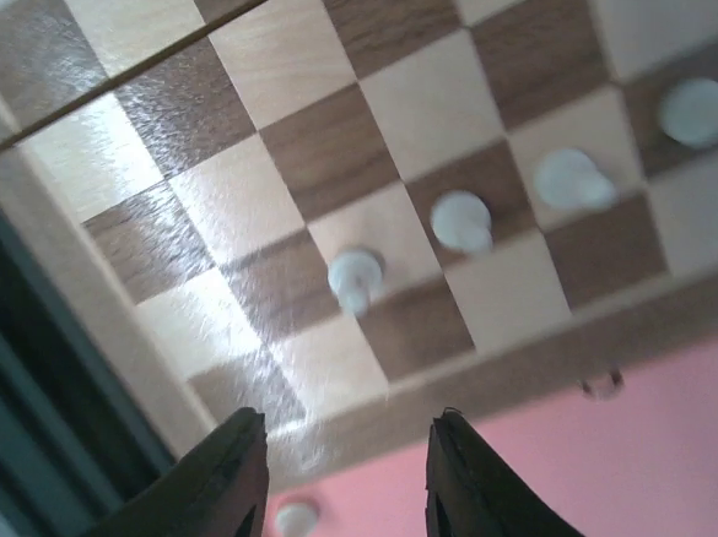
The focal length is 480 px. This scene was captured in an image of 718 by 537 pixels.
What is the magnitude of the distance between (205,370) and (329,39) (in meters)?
0.11

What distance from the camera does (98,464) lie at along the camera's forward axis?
0.21m

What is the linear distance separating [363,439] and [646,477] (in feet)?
0.40

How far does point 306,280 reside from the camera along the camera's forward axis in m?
0.15

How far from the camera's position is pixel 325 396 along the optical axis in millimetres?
161

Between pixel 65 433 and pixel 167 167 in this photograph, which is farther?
pixel 65 433

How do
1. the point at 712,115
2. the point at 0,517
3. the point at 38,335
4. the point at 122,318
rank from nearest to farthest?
the point at 712,115, the point at 122,318, the point at 38,335, the point at 0,517

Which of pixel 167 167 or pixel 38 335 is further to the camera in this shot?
pixel 38 335

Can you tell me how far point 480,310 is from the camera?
150 mm

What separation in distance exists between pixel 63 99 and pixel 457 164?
0.11 meters

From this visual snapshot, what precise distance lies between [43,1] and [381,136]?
9.5 cm

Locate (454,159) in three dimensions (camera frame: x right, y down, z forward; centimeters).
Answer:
(2.7, -3.0, 13.5)

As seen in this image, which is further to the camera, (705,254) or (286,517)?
(286,517)

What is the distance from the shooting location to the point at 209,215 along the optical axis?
0.14 m

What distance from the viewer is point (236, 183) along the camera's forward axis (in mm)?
137

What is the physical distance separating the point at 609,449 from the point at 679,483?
3.4 centimetres

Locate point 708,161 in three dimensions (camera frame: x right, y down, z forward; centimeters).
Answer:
(9.7, -3.0, 13.4)

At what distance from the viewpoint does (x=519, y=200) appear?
13.9cm

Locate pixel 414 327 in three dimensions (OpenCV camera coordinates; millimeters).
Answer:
(17, 19, 152)

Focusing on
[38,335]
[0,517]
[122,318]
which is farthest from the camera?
[0,517]

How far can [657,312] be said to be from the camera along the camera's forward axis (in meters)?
0.15

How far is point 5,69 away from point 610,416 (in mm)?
231

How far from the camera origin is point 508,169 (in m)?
0.14
